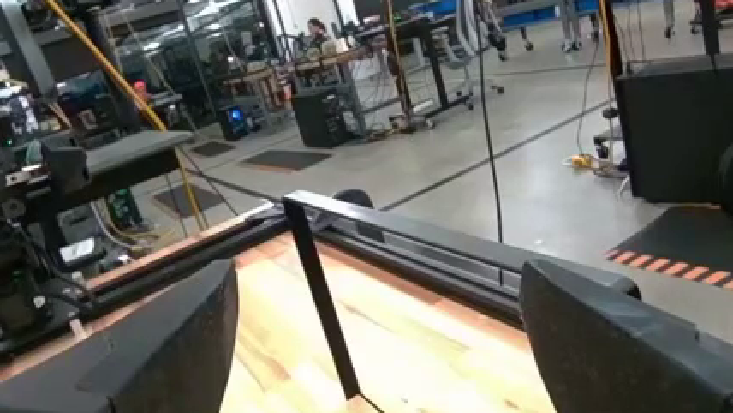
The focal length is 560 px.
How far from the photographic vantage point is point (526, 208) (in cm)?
280.8

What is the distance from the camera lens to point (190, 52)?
4998mm

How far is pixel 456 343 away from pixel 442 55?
512.1cm

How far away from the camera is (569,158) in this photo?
3273 millimetres

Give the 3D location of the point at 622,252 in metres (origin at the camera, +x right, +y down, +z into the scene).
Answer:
(0.968, 0.174, 2.160)

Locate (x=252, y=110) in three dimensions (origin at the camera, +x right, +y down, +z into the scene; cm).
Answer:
(-115.8, -97.1, 552.3)

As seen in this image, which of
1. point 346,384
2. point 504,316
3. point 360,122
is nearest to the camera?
point 346,384

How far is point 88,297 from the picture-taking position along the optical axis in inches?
28.46

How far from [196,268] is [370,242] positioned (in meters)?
0.269

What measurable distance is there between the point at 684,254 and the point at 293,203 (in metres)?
2.093

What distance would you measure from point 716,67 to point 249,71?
400.9 centimetres

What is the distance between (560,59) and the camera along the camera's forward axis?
5.445 metres

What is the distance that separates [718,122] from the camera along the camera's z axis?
215.4cm

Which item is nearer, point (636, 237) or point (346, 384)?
point (346, 384)

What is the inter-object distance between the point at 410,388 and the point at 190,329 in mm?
355

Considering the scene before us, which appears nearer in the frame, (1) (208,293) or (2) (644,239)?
(1) (208,293)

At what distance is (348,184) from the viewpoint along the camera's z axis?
3922 millimetres

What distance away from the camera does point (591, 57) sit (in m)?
5.182

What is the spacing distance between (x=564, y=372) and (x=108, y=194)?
1103 mm

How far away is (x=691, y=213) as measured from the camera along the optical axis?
2.299 meters

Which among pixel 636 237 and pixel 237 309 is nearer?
pixel 237 309

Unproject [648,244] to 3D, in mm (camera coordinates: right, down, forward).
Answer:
(1067, 142, 2163)

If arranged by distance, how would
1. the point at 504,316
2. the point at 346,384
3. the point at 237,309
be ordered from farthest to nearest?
1. the point at 504,316
2. the point at 346,384
3. the point at 237,309
